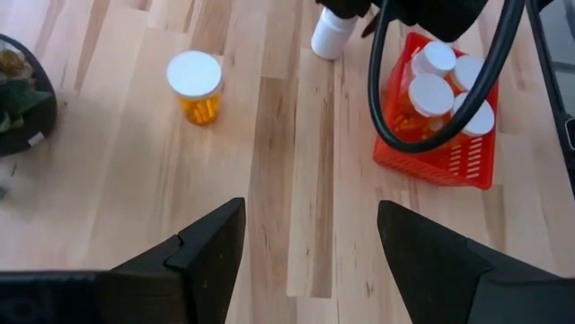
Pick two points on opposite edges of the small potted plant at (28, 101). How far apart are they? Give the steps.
Actual size ≈ 7.9 cm
Edges: (28, 50), (28, 148)
Size in pixels = 148 − 50 = 98 px
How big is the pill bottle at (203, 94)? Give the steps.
Actual size ≈ 7.2 cm
Edges: (183, 52), (215, 119)
Size in pixels = √((215 − 183)² + (119 − 52)²) = 74 px
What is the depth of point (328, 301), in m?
0.273
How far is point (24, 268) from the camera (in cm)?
23.7
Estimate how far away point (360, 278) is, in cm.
28.4
